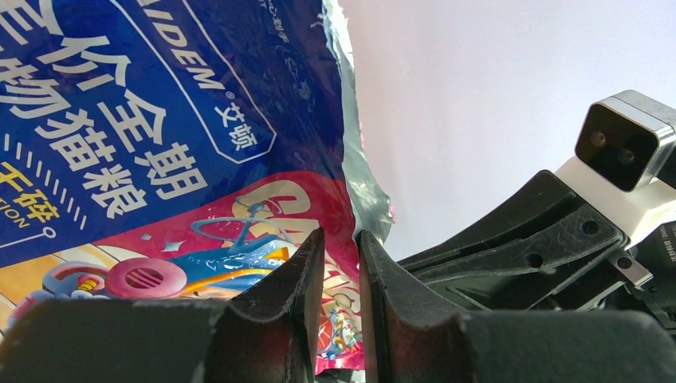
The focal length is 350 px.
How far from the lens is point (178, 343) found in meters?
0.032

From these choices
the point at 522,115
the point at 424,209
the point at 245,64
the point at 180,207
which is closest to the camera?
the point at 245,64

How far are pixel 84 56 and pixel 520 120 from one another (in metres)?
0.580

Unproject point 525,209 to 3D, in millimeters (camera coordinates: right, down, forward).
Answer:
(98, 8, 185)

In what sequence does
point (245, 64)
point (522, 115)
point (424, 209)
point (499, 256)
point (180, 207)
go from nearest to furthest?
point (245, 64) < point (180, 207) < point (499, 256) < point (522, 115) < point (424, 209)

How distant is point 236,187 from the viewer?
13.4 cm

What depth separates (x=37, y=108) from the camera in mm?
110

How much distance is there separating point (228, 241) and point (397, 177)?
56.2cm

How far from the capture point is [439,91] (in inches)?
21.81

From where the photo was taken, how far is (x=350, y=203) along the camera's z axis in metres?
0.132

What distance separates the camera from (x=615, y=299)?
7.46 inches

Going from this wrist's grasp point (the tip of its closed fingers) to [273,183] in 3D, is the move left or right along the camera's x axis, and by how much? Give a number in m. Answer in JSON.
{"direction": "left", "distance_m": 0.027}

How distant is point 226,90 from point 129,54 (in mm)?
28

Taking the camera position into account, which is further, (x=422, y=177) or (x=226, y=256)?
(x=422, y=177)

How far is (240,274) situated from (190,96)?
8.7 cm

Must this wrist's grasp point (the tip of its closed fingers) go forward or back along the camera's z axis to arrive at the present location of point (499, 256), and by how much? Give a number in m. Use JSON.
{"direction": "forward", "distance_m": 0.023}

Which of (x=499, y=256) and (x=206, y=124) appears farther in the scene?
(x=499, y=256)

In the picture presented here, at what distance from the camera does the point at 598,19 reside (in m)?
0.437

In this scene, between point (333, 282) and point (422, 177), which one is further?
point (422, 177)

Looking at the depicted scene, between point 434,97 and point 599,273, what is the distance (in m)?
0.438

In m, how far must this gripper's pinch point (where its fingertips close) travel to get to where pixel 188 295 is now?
0.081

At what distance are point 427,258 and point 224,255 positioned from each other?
0.327 feet

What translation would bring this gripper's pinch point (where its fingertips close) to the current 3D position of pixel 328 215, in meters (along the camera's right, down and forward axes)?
(-0.005, -0.008, -0.001)

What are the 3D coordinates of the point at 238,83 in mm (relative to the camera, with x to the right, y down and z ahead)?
(-32, -34, 105)

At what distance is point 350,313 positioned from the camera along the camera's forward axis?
0.219 meters

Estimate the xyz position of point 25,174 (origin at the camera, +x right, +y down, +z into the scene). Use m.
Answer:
(-0.118, -0.008, 0.125)

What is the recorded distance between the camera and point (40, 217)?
0.447 feet
